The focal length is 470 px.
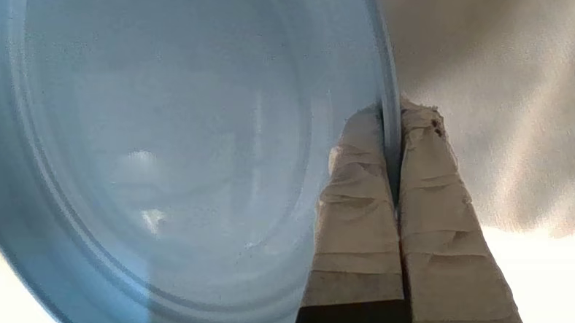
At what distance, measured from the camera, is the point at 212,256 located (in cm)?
19.1

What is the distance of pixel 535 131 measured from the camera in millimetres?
127

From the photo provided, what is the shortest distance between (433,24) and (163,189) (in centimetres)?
12.3

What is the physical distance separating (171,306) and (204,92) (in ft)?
0.296

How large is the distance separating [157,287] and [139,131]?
0.065 meters

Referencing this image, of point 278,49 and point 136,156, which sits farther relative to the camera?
point 136,156

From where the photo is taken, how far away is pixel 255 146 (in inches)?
6.68

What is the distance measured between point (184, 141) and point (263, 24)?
0.187 ft

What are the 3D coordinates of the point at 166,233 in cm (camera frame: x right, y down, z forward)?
(-4.9, 2.9, 20.0)

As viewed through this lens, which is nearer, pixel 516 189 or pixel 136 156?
pixel 516 189

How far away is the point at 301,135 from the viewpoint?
0.515ft

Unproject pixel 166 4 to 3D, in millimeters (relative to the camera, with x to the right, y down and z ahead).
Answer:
(-42, -54, 167)

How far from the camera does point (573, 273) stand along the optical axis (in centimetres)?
14.6

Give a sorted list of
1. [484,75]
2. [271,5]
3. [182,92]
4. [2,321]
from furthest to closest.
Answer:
[2,321] → [182,92] → [271,5] → [484,75]

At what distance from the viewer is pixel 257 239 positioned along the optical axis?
18.0 cm

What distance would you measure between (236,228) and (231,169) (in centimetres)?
2.3

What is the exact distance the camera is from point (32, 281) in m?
0.206

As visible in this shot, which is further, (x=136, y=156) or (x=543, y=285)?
(x=136, y=156)

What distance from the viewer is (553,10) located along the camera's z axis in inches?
4.31

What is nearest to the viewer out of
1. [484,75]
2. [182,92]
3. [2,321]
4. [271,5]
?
[484,75]

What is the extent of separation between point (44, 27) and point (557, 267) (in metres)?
0.210

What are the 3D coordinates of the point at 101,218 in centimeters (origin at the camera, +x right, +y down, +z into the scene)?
(-7.8, 2.4, 21.2)

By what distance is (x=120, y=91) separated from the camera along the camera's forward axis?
0.190 m
